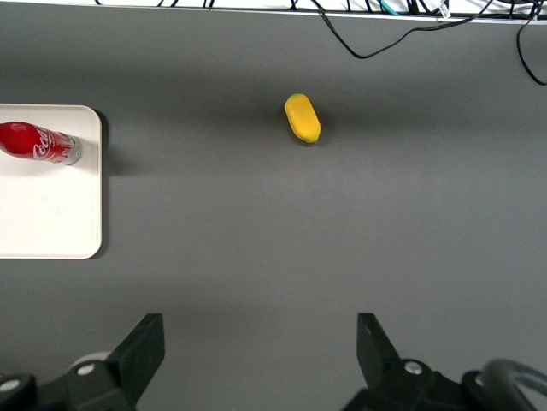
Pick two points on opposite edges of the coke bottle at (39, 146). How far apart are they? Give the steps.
Actual size ≈ 4.9 cm
Endpoints: (37, 160), (42, 127)
Apparent size = √((42 − 37)² + (160 − 127)²) = 33 px
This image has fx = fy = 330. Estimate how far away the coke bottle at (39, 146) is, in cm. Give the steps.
Distance = focal length × actual size ÷ apparent size = 330 × 4.9 ÷ 33 = 49.0 cm
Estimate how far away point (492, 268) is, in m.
0.617
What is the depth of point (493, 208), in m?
0.615
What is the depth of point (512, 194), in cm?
61.6
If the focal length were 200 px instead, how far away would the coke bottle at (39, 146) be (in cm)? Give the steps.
Distance = focal length × actual size ÷ apparent size = 200 × 4.9 ÷ 33 = 29.7 cm
